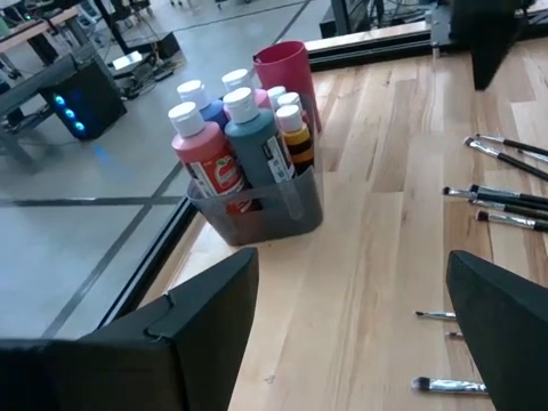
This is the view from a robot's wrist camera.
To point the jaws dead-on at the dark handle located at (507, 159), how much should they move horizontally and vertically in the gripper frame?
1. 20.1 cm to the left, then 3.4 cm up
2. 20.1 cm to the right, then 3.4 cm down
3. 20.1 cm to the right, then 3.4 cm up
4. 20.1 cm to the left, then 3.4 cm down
2
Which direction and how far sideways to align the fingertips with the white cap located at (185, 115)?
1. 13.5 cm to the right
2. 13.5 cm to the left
2
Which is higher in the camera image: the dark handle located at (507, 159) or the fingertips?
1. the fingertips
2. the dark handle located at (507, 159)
2
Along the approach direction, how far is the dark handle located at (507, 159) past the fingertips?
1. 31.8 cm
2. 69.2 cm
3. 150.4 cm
1
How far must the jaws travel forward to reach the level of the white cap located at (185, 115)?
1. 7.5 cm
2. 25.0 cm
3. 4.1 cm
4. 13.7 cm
2
